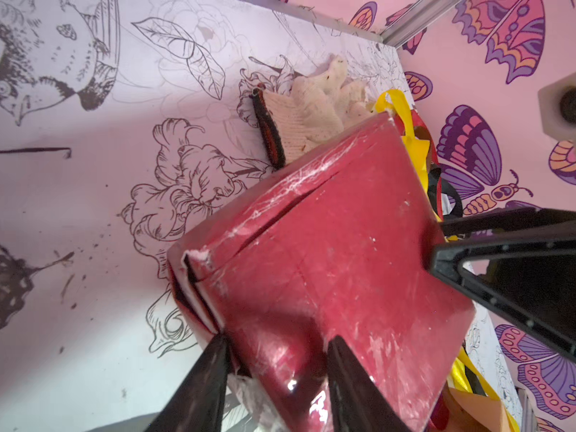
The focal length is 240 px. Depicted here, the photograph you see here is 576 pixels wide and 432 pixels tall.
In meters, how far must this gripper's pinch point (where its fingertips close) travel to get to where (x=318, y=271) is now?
0.032

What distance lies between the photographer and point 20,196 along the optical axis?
10.3 cm

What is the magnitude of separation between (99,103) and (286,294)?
0.140 m

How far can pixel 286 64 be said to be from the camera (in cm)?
24.2

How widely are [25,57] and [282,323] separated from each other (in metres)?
0.169

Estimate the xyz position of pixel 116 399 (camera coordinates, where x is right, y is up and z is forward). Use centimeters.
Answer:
(-8.0, -8.1, 11.2)

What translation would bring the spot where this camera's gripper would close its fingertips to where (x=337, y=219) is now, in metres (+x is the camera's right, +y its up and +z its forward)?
(0.025, 0.047, 0.015)

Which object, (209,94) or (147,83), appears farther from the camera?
(209,94)

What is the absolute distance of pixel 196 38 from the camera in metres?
0.179

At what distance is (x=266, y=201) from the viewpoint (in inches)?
3.68

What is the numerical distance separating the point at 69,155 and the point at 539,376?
2.534 feet

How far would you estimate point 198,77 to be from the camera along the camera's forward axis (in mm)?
174

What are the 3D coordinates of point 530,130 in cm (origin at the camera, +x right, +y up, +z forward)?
(39.4, 13.1, 40.4)

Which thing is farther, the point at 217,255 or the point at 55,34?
the point at 55,34

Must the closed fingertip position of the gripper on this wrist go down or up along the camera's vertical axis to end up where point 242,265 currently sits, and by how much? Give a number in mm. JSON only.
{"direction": "up", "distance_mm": 33}

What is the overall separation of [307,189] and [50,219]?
119 millimetres

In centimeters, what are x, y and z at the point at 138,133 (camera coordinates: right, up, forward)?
(-8.9, 4.6, 14.0)

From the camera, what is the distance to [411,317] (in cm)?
12.9

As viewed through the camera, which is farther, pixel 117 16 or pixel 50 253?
pixel 117 16

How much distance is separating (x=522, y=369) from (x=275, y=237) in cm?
69.0

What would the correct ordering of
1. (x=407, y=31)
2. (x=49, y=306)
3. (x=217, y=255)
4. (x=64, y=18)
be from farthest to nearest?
1. (x=407, y=31)
2. (x=64, y=18)
3. (x=49, y=306)
4. (x=217, y=255)

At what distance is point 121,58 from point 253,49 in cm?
11.5

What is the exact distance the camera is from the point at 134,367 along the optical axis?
11.9cm

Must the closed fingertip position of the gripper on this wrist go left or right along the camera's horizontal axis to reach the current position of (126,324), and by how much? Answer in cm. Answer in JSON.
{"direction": "left", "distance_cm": 7.8}

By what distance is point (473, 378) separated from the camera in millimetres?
300

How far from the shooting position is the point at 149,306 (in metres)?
0.128

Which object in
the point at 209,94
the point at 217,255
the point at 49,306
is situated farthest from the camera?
the point at 209,94
